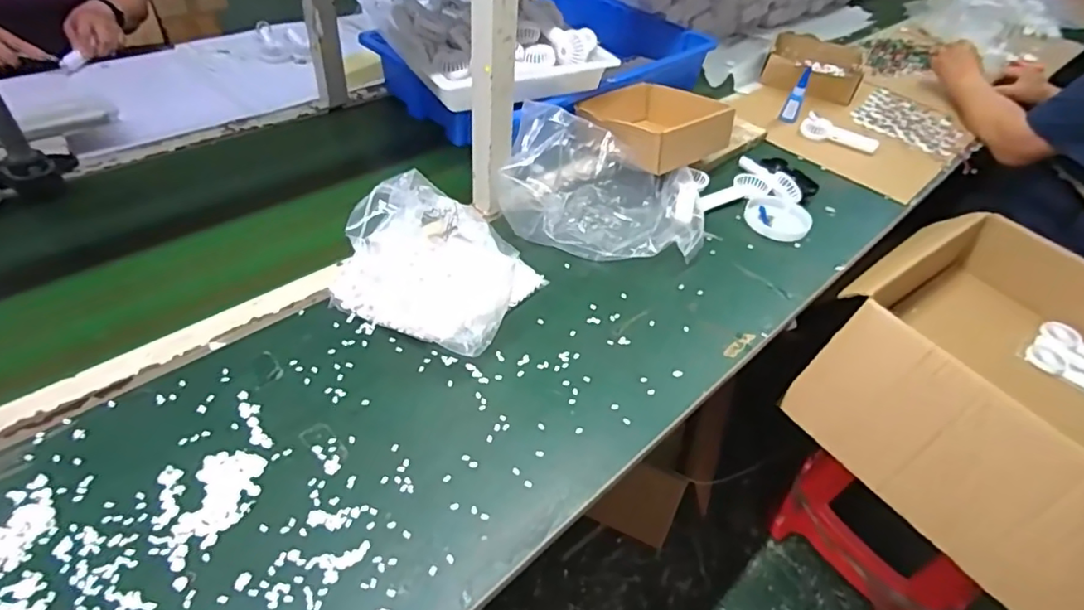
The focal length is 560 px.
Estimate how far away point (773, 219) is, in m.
0.89
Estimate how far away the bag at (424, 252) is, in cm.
66.6
